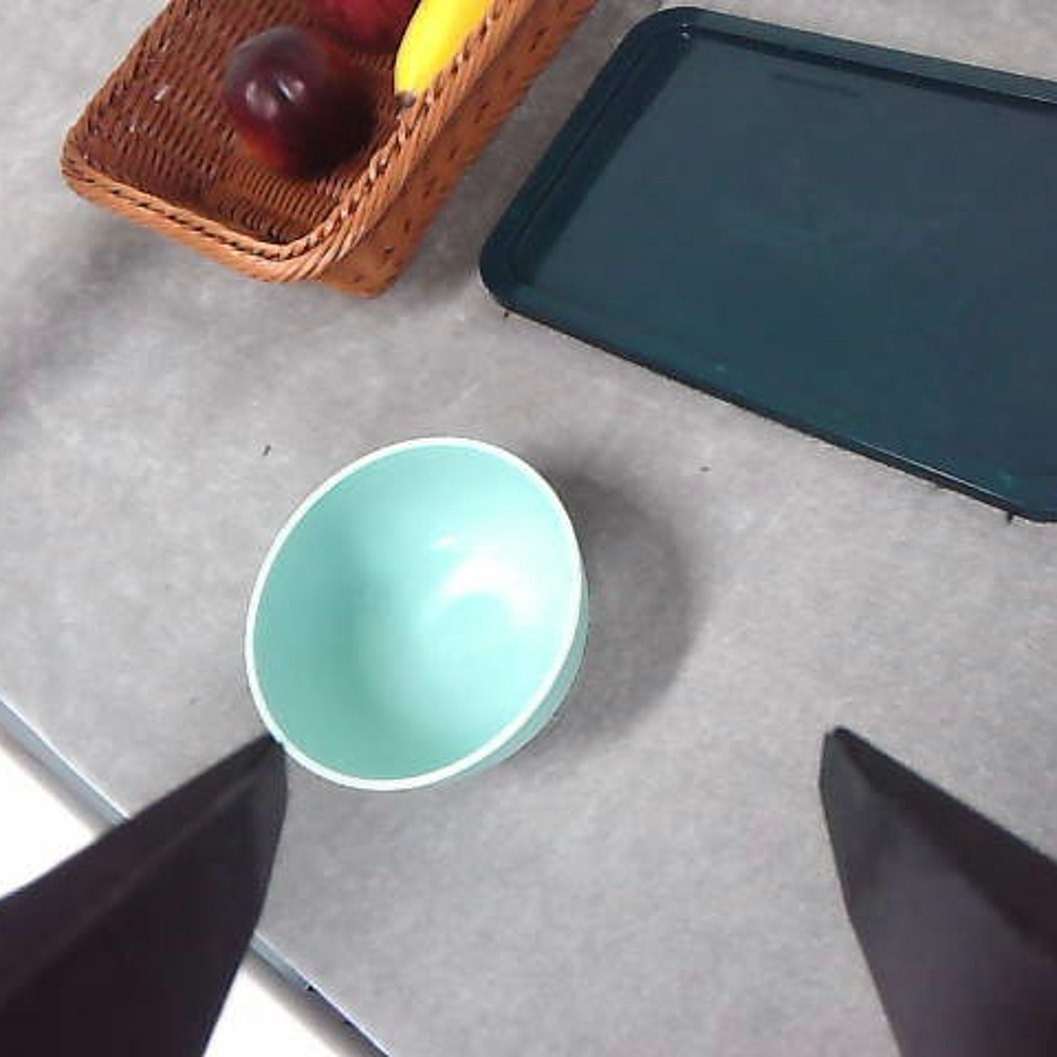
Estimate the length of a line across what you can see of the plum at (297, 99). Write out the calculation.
Physical size: about 6.1 cm
Edge pixels: (240, 138), (350, 65)
Size in the image = sqrt((350 - 240)^2 + (138 - 65)^2) = 132 px
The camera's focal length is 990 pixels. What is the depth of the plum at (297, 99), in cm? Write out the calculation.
Depth = focal length * physical size / size in the image = 990 * 6.1 / 132 = 45.8 cm
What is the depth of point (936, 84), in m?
0.39
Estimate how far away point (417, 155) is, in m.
0.40
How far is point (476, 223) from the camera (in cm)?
45.0
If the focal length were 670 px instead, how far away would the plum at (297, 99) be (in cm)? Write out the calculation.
Depth = focal length * physical size / size in the image = 670 * 6.1 / 132 = 31.0 cm
